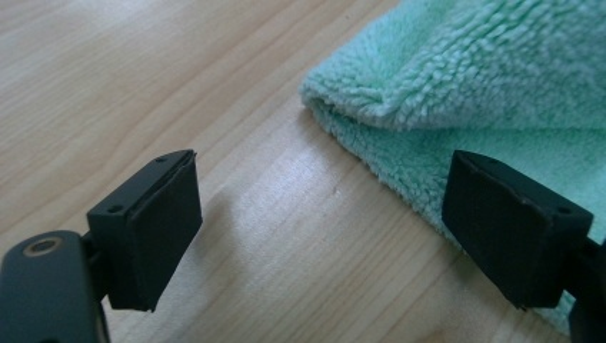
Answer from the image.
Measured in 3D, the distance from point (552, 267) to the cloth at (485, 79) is 5 centimetres.
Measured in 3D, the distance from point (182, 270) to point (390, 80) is 9 centimetres.
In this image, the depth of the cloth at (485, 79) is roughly 9 centimetres.
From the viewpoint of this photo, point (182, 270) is 10 centimetres away.
